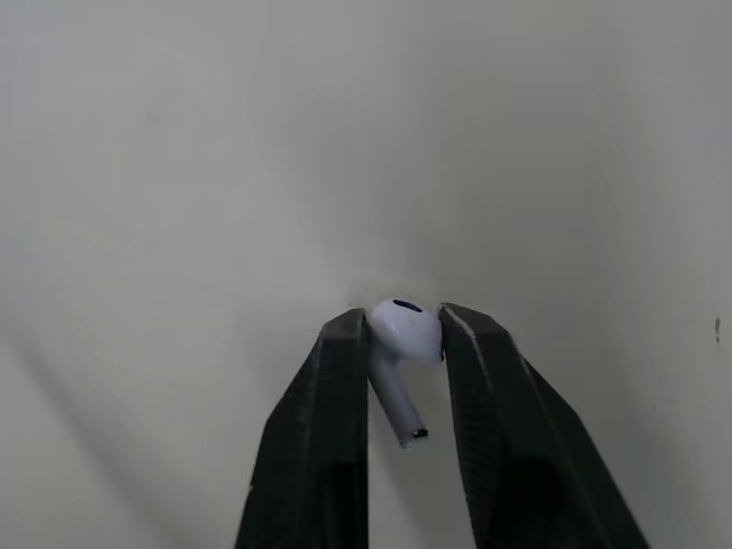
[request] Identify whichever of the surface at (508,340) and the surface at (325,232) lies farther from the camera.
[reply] the surface at (325,232)
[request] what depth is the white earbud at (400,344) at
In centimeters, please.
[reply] 9.2 centimeters
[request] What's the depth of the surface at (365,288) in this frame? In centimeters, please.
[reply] 10.4 centimeters
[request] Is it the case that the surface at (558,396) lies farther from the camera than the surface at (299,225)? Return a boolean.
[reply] false
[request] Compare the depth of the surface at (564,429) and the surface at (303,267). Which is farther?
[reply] the surface at (303,267)
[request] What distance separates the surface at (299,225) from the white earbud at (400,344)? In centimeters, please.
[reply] 3.5 centimeters
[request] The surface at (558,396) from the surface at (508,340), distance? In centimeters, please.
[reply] 1.2 centimeters
